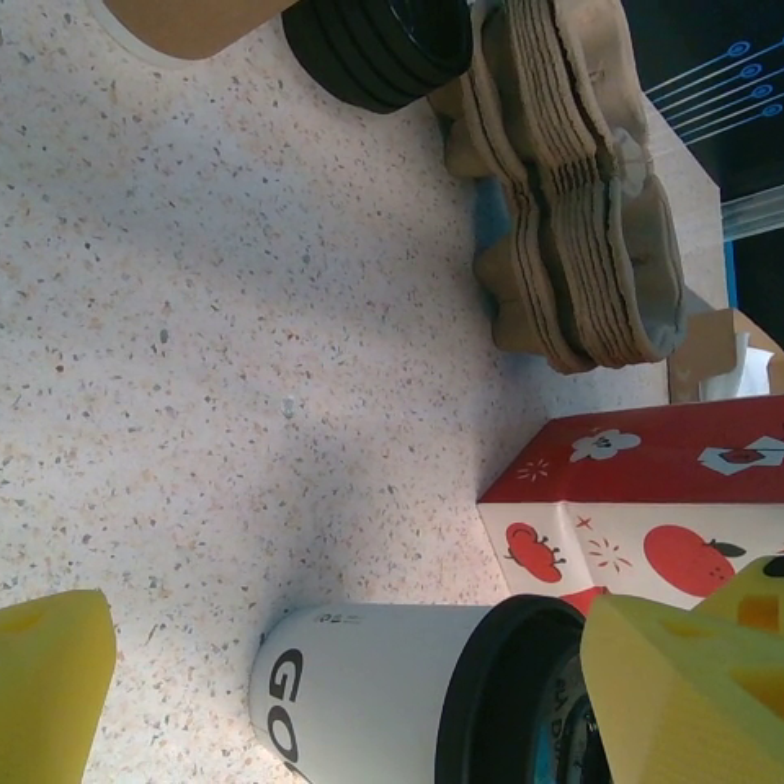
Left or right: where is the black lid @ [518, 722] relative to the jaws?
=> right
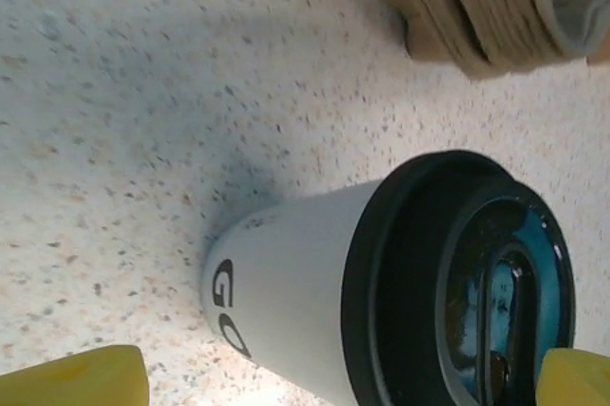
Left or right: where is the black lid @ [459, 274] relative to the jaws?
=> right
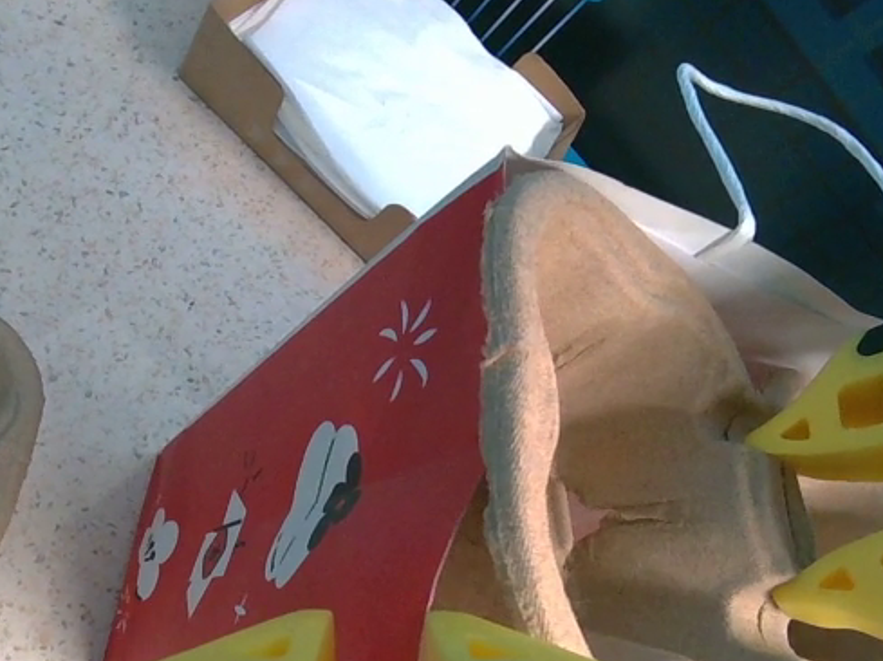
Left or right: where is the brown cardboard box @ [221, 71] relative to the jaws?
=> left
